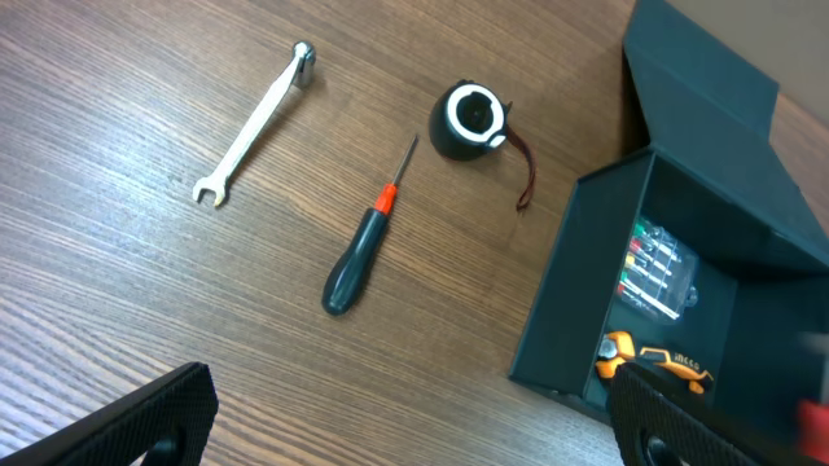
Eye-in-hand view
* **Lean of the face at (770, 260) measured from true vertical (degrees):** 2
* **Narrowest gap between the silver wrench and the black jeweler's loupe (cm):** 8.9
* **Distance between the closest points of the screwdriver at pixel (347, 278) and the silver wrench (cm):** 8.2
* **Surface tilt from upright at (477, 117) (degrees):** 80
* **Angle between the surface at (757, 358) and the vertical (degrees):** 4
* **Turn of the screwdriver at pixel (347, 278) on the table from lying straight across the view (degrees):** 64
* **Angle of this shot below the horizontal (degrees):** 70
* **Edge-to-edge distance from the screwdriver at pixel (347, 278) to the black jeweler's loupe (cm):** 2.0
